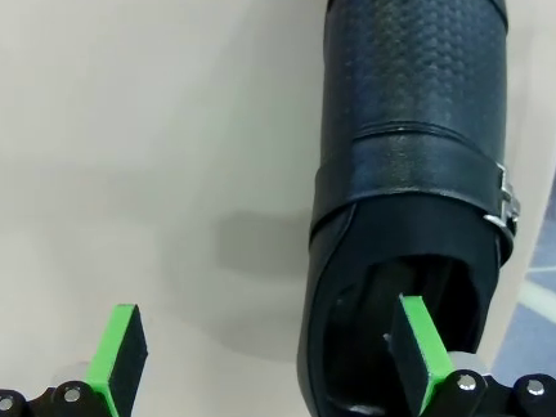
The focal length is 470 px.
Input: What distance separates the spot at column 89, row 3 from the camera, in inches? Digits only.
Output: 8.3
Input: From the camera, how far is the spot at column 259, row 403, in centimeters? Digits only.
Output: 27.7
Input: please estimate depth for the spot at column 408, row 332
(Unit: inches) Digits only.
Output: 4.9
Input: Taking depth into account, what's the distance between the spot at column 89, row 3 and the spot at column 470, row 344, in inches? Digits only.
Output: 9.4
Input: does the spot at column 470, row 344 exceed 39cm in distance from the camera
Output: No.
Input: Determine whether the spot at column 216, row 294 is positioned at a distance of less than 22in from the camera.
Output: Yes.
